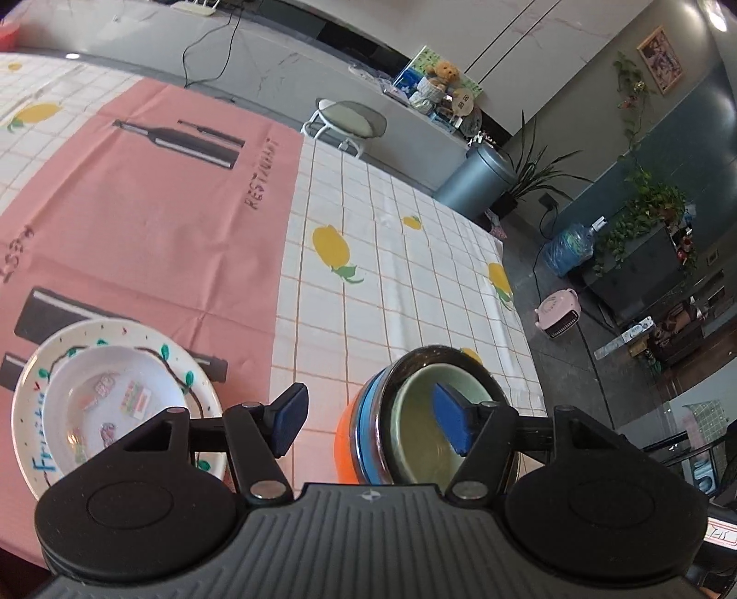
Looking through the camera, the painted white plate located at x=152, y=339 is about 19.3 cm away.
From the lens, the small white bowl located at x=111, y=406 is about 15.7 cm away.
Measured point to point, pixel x=514, y=103 and pixel x=541, y=327 are 119.7 cm apart.
Of the pale green bowl located at x=426, y=433 and the dark bowl located at x=442, y=357, the more remote from the camera is the dark bowl.
The camera is separated from pixel x=245, y=120 by 42.4 cm.
Of pixel x=572, y=237 and pixel x=514, y=103, the one in front from the camera's view is pixel x=514, y=103.
The distance from the camera to pixel x=541, y=327 is 153.2 cm.
The estimated depth of pixel x=345, y=67 from the camera is 127.2 cm.
